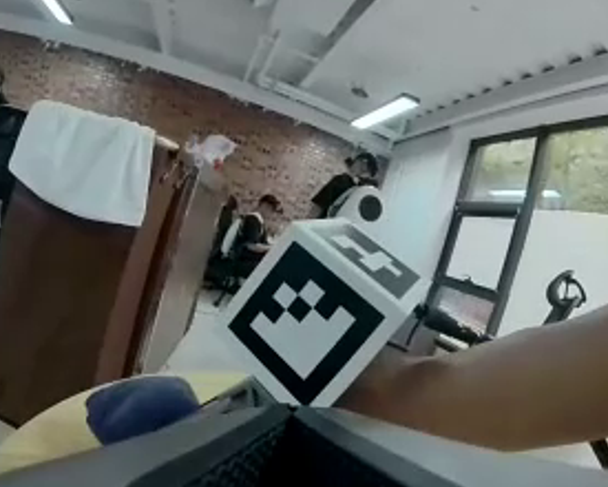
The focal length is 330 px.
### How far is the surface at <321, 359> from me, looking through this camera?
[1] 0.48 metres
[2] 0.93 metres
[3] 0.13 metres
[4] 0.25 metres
[3]

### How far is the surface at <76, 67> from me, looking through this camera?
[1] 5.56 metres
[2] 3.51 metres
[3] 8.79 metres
[2]

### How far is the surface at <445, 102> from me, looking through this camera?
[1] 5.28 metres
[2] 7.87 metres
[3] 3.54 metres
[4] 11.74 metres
[3]

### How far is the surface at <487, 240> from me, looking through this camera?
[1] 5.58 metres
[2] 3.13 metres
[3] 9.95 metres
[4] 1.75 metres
[2]

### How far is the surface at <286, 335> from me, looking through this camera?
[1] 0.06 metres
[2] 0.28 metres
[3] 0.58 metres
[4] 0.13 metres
[4]

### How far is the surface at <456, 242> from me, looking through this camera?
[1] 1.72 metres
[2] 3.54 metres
[2]

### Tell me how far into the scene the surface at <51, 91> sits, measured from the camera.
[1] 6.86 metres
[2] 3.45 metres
[2]

